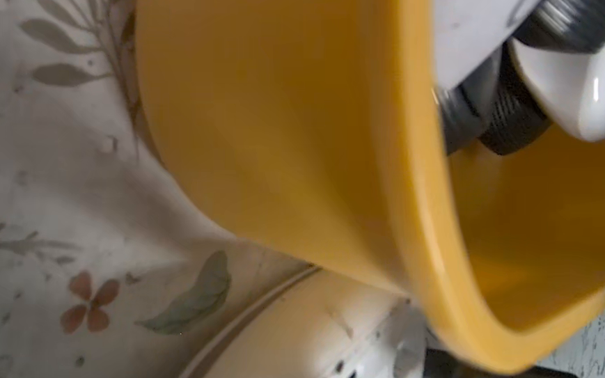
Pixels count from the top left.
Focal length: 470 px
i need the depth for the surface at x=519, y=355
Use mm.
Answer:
74
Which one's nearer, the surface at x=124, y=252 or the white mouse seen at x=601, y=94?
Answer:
surface at x=124, y=252
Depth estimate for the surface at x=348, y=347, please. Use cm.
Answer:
12
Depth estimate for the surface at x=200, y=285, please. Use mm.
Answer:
112
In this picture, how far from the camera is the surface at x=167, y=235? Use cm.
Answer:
10
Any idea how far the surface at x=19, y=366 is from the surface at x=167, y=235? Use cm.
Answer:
4
